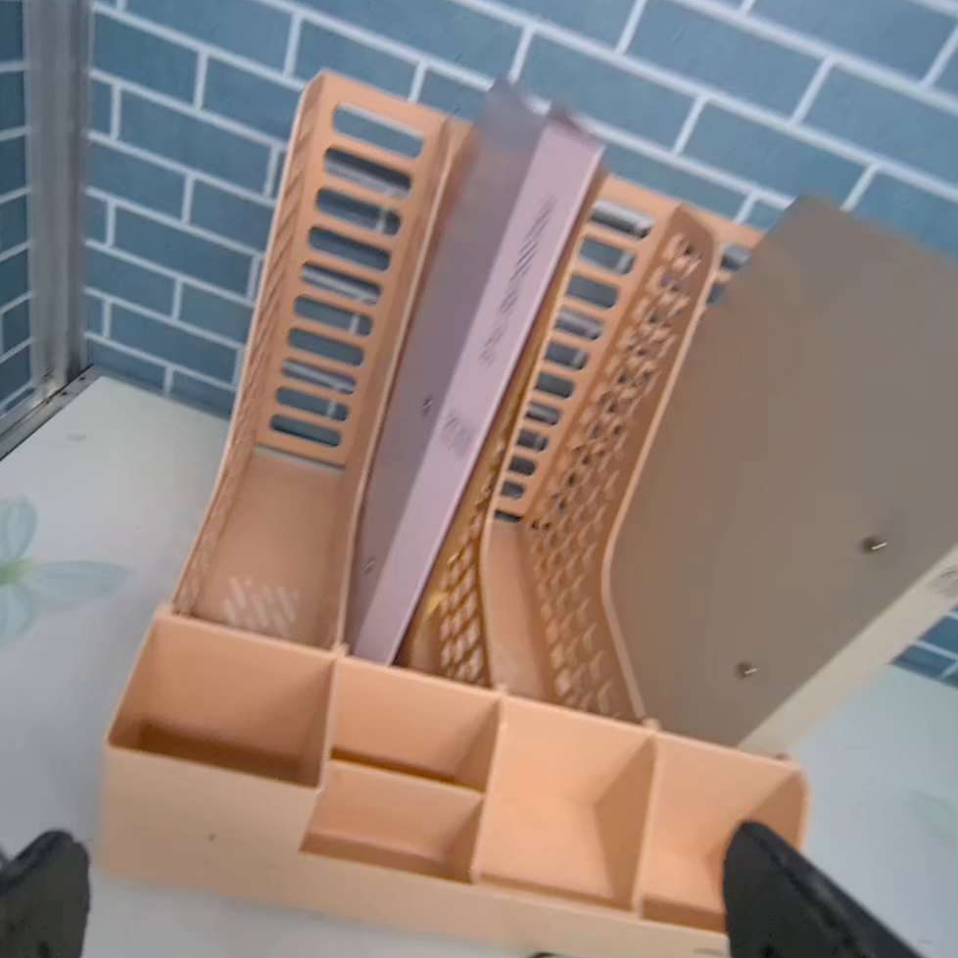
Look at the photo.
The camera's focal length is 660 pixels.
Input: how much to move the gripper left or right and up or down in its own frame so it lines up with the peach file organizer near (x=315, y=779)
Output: Left: 3.8 cm, down: 14.7 cm.
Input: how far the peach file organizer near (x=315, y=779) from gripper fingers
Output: Roughly 19.3 cm.
